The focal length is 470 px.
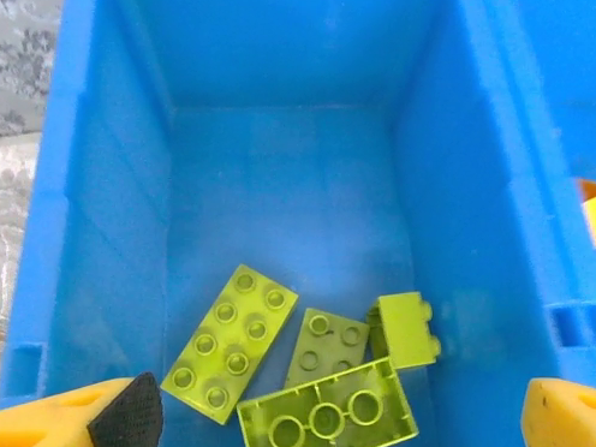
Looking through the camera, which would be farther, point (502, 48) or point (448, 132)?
point (448, 132)

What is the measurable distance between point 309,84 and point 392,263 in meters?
0.11

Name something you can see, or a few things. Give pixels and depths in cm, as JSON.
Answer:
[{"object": "divider", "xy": [482, 179], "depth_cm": 16.3}]

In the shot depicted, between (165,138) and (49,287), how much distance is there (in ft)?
0.47

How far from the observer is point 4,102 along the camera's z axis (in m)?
0.27

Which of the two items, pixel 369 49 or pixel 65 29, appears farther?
pixel 369 49

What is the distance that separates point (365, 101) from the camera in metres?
0.28

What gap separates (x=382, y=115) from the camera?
281 mm

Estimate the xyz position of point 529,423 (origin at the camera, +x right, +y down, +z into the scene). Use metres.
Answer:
(0.045, 0.039, 0.087)

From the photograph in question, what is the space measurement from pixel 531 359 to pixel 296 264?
0.429 ft

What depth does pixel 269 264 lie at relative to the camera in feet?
0.80

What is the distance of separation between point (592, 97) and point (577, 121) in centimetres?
1.8

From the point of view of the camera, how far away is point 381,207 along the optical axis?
25.9 centimetres

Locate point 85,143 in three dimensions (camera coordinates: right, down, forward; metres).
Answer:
(-0.067, -0.025, 0.153)

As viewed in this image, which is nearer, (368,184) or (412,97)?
(412,97)

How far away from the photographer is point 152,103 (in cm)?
23.5

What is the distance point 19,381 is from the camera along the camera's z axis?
0.12m

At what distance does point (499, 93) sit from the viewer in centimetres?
15.8
